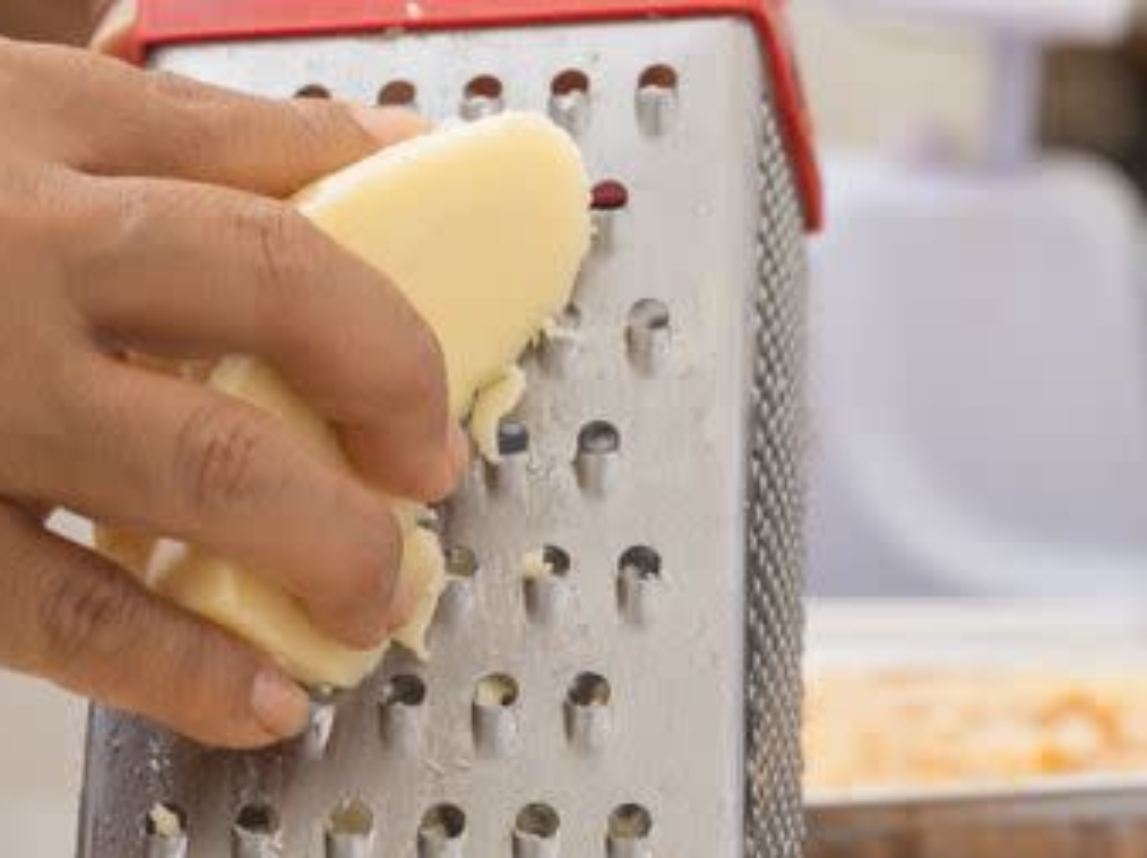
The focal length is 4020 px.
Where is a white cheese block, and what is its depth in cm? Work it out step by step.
Position in the image: (483, 313)
Edges: (246, 639), (537, 117)
Apparent size = √((537 − 246)² + (639 − 117)²) = 598 px
Real size ≈ 9.4 cm
Distance from the camera = focal length × real size / apparent size = 4020 × 9.4 / 598 = 63.2 cm
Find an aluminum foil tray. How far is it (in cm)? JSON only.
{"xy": [1141, 825], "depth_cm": 85.2}
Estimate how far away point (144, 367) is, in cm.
58.9
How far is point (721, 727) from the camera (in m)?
0.639
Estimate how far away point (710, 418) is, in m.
0.658
